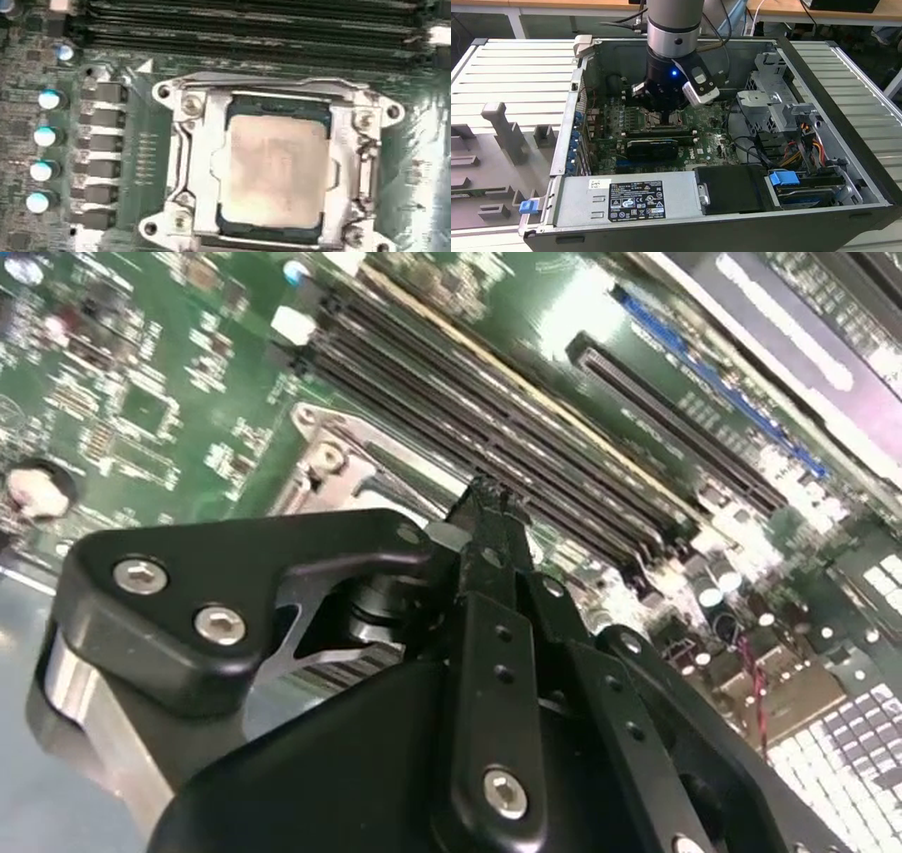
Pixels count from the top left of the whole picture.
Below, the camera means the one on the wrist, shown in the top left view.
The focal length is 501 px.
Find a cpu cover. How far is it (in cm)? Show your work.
Location: (187, 154)
Endpoints: (170, 163), (376, 176)
Apparent size = √((376 − 170)² + (176 − 163)²) = 206 px
Physical size ≈ 8.2 cm
Distance = focal length × physical size / apparent size = 501 × 8.2 / 206 = 19.9 cm
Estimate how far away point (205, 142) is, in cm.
19.8
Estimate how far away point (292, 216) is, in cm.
19.4
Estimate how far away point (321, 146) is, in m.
0.196
